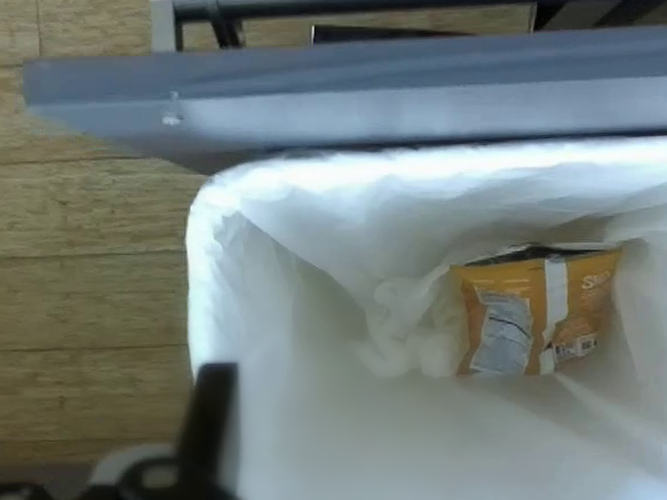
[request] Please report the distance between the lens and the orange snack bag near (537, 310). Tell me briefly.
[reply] It's about 0.795 metres away.
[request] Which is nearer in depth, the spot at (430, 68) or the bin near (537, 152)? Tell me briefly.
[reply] Pretty sure it's the spot at (430, 68).
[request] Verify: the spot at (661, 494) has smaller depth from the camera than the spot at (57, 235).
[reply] yes
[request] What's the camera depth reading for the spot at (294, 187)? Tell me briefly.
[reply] Somewhere near 0.501 metres.
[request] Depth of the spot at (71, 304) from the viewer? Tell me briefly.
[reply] It's roughly 1.294 metres from the lens.
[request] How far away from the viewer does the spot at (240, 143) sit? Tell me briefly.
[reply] I'd say 0.461 metres.
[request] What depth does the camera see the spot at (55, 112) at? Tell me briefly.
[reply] That's 0.354 metres.
